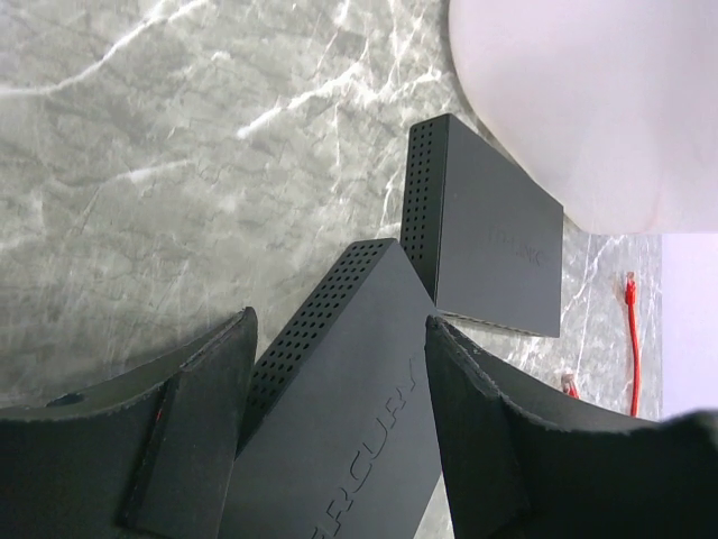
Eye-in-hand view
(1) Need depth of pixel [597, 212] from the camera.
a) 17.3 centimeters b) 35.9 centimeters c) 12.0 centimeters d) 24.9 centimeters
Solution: b)
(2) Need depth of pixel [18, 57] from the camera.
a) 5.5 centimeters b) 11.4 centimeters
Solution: b)
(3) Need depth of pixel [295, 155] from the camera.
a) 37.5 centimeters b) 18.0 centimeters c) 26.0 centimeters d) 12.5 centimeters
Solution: b)
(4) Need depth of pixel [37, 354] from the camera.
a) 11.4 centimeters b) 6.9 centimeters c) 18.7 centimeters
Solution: a)
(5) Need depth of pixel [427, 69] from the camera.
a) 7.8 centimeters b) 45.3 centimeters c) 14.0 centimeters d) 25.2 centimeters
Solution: d)
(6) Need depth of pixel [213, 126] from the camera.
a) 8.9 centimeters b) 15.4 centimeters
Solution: b)
